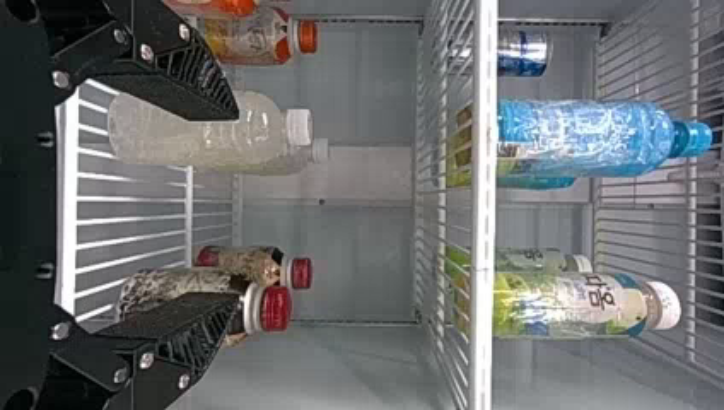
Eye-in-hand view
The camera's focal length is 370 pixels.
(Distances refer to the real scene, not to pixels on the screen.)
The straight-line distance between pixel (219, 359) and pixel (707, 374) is 0.535 m.
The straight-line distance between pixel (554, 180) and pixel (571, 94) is 0.247 m.
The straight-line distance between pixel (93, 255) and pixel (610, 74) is 0.705 m.
